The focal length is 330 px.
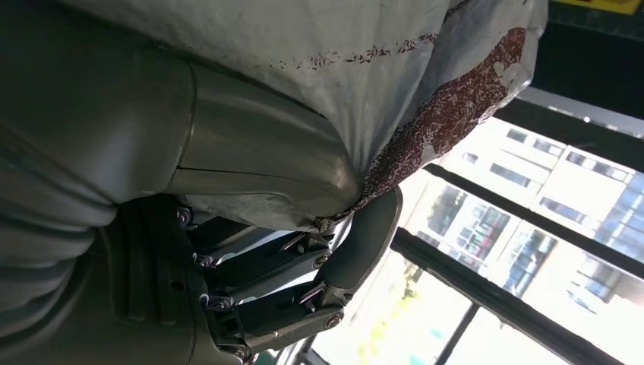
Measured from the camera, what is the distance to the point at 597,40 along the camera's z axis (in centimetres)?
23.7

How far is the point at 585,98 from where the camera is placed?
0.791ft

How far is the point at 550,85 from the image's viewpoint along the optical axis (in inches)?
9.91

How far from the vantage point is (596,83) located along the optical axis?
23.7 centimetres

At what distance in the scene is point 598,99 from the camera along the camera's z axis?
0.237 metres

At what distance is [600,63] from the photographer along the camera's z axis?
236mm

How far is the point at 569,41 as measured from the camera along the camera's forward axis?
245 mm

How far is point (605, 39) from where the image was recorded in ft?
0.771

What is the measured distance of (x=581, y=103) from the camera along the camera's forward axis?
24.3 centimetres
